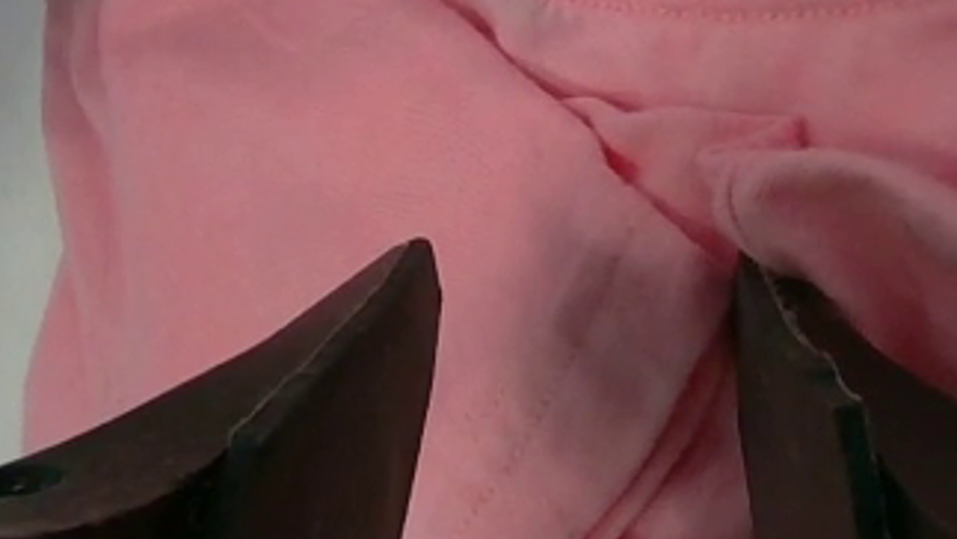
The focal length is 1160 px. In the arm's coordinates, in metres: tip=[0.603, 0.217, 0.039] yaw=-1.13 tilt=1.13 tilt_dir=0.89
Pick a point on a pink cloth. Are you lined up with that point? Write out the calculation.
Pink cloth: at (368, 22)
Where the gripper would land, going straight down: (617, 273)
Offset right in the image ~ -0.056 m
Offset up in the image ~ 0.040 m
Image right, in the arm's axes = (cos(yaw), sin(yaw)) = (cos(-1.13), sin(-1.13)) = (0.427, -0.904)
Image up, in the arm's axes = (-sin(yaw), cos(yaw)) = (0.904, 0.427)
Move = offset right * image right + offset up * image up = -0.056 * (0.427, -0.904) + 0.040 * (0.904, 0.427) = (0.012, 0.068) m
Target = tip + move = (0.603, 0.217) + (0.012, 0.068) = (0.615, 0.285) m
Length of the move = sqrt(0.012**2 + 0.068**2) = 0.069 m
Lined up (within 0.02 m)? 0.069 >= 0.02, so no
